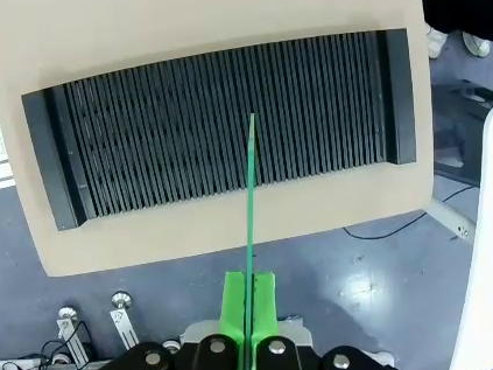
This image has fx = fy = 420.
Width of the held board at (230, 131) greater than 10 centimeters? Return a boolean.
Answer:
true
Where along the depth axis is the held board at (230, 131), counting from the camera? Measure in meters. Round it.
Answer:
0.52 meters
